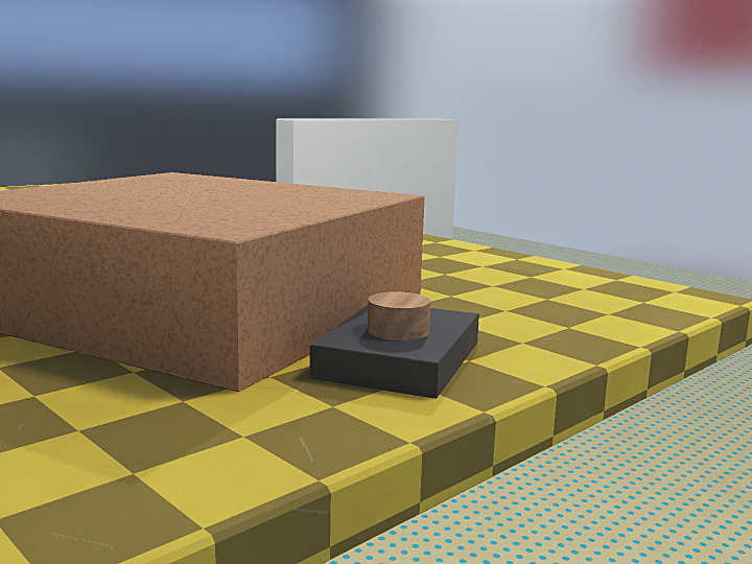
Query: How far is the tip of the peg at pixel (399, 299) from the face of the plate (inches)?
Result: Roughly 0.6 inches
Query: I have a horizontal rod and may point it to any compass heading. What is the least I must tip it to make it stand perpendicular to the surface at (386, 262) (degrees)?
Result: Roughly 0°
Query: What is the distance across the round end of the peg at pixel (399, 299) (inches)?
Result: Roughly 1.2 inches
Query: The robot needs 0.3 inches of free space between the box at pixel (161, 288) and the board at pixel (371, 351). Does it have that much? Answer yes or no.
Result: No
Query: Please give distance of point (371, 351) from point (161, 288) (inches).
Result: Roughly 4.0 inches
